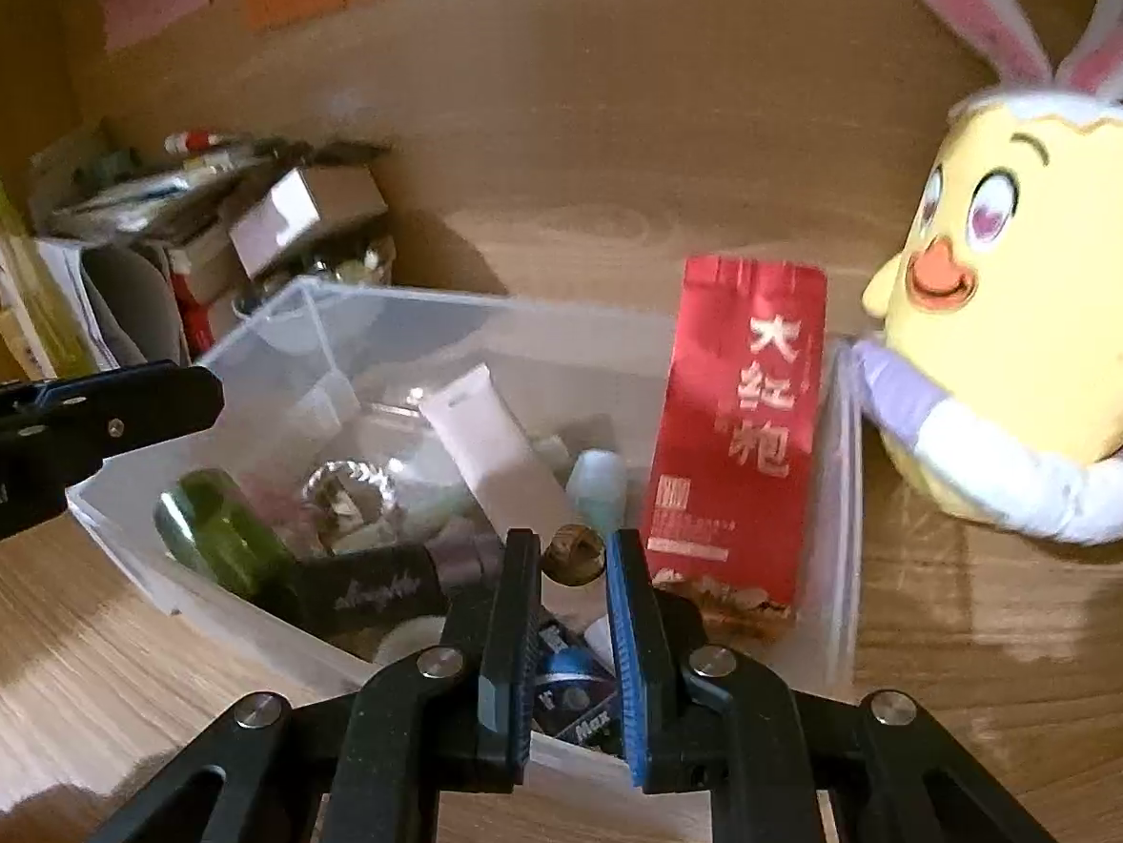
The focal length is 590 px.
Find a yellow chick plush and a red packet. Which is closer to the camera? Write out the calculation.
Yellow chick plush: pixel (1033, 302), depth ≈ 14.0 cm
Red packet: pixel (726, 504), depth ≈ 18.5 cm
Compare the depths: 14.0 < 18.5
Answer: yellow chick plush
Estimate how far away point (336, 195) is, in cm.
31.0
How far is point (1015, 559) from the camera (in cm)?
19.2
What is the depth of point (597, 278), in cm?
35.0
